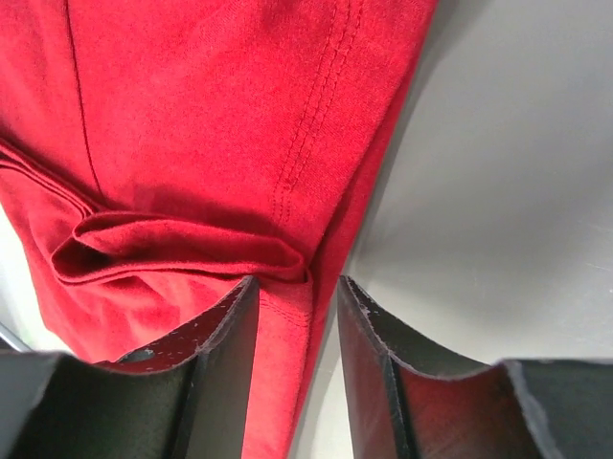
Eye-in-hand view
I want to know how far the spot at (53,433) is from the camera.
~3.2 centimeters
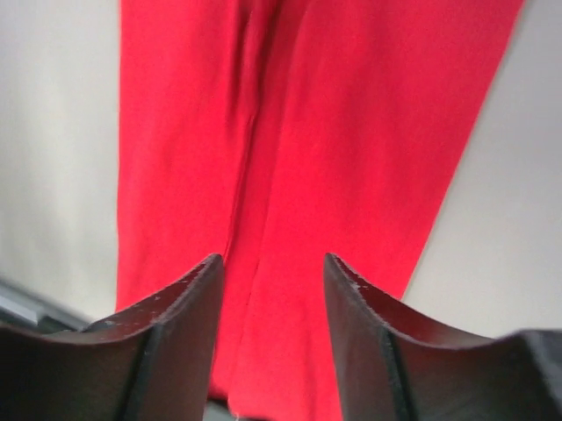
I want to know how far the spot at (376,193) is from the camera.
~22.5 centimeters
